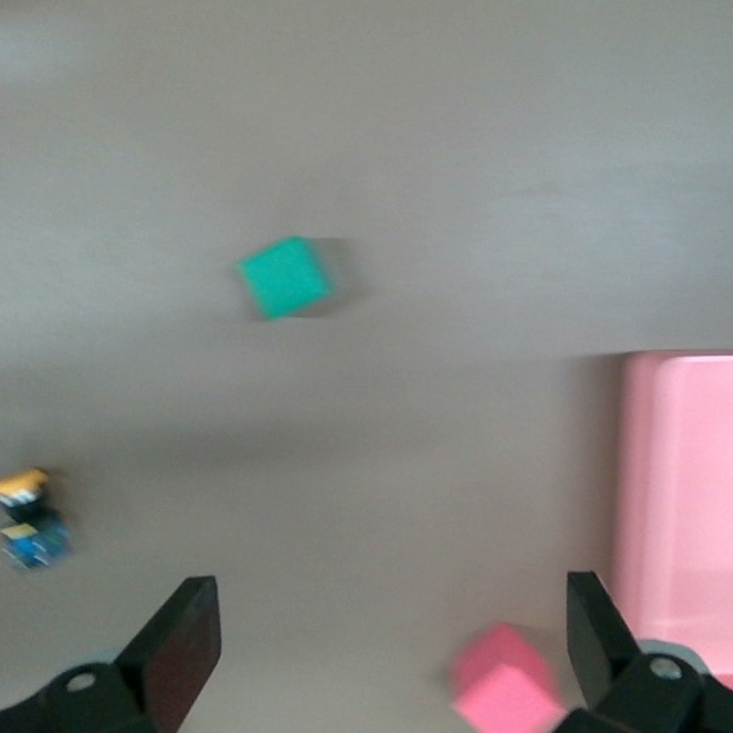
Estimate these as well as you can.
| fingertip distance (the green cube) | 318 millimetres |
